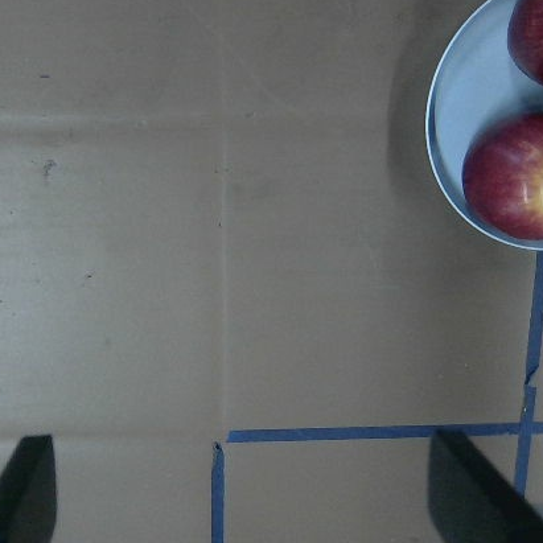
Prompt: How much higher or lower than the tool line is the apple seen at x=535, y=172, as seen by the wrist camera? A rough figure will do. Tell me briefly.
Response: Target offset 7 centimetres up.

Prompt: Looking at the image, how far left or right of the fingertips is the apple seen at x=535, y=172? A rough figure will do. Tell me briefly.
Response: For the apple seen at x=535, y=172: 19 centimetres to the right.

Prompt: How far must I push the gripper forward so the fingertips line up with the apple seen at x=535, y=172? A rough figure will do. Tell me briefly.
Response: Around 21 centimetres forward.

